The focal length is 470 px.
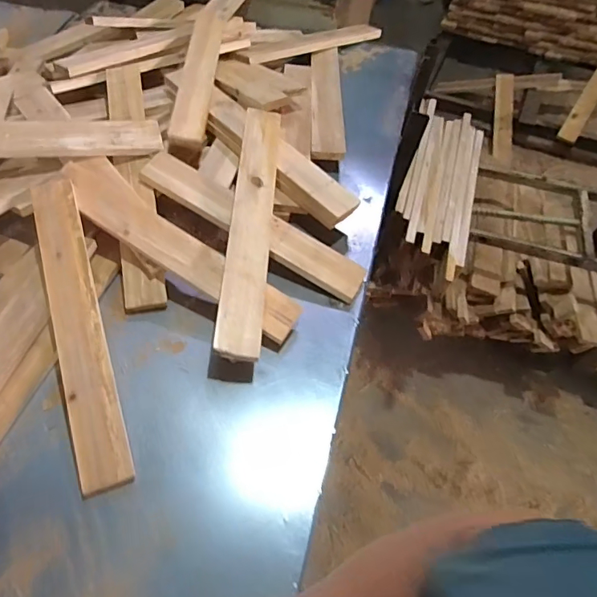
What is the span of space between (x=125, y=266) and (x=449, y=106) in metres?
2.270

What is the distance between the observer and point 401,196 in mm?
1248

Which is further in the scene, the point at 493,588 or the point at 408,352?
the point at 408,352

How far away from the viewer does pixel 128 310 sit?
771 mm

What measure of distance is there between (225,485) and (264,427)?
99mm

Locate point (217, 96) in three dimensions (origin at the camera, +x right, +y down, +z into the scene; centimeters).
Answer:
(-18.1, -44.2, 99.2)

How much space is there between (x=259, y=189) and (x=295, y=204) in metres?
0.098

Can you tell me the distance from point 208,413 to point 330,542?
2.762 ft

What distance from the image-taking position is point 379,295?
1473 millimetres

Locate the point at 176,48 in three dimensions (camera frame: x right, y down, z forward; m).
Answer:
(-0.290, -0.593, 1.054)

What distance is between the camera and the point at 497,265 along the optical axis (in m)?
1.451

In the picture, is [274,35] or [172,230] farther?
[274,35]

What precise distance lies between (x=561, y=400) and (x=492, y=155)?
1.274 metres

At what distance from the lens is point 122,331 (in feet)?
2.507

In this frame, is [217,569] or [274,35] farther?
[274,35]

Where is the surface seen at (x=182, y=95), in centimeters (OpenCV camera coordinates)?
(-24.5, -42.5, 93.8)

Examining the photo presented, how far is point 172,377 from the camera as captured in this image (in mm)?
731

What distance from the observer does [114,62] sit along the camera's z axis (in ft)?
3.116

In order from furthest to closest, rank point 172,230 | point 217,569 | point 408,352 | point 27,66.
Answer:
point 408,352 → point 27,66 → point 172,230 → point 217,569

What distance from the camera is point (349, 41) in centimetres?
138.6

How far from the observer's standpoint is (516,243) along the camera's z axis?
1353 mm

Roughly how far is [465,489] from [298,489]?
0.993 metres

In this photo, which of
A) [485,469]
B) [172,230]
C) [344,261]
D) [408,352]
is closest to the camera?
[172,230]
